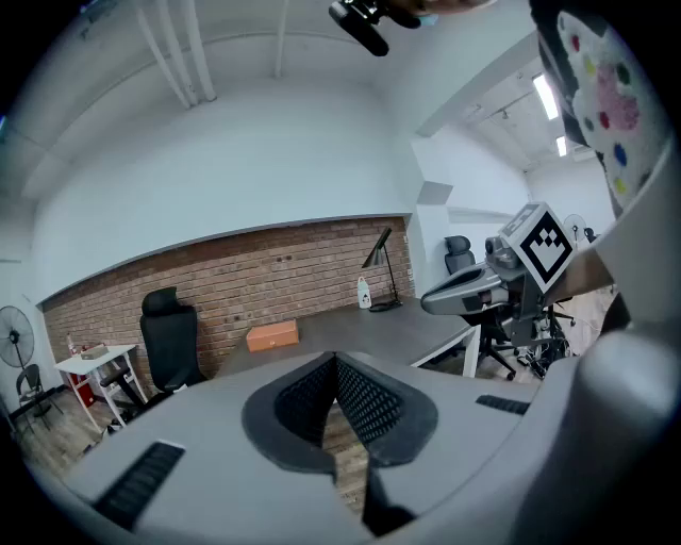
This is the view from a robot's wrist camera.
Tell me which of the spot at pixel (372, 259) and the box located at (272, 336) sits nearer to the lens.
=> the box located at (272, 336)
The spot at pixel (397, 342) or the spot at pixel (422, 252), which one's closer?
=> the spot at pixel (397, 342)
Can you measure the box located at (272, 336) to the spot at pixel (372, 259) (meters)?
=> 0.746 metres
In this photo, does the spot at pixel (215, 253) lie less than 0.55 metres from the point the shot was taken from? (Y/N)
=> N
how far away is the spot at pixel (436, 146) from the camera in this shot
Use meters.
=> 1.222 metres
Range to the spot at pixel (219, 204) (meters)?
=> 0.880 metres
